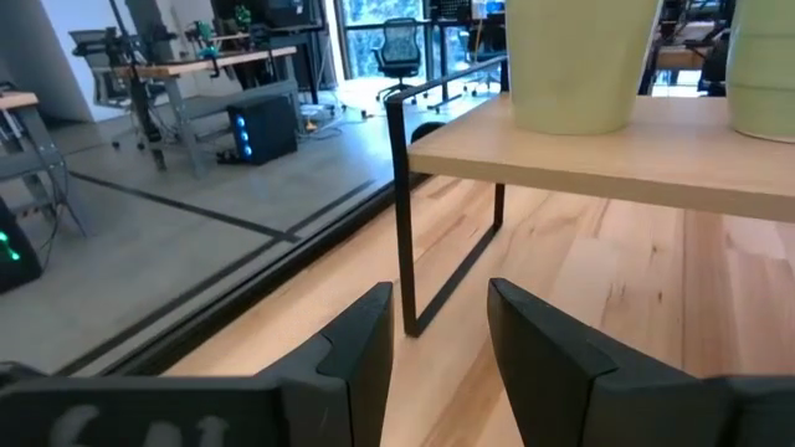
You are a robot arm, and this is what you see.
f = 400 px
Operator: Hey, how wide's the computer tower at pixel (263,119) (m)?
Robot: 0.51 m
